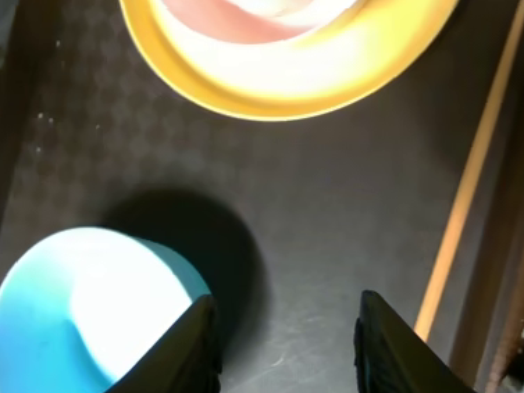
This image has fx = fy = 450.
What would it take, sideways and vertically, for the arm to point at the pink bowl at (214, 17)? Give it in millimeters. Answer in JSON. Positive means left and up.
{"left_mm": 31, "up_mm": 48}
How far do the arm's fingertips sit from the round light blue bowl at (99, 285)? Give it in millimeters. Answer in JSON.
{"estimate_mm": 193}
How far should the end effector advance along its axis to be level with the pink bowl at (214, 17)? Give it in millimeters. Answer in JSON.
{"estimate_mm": 149}
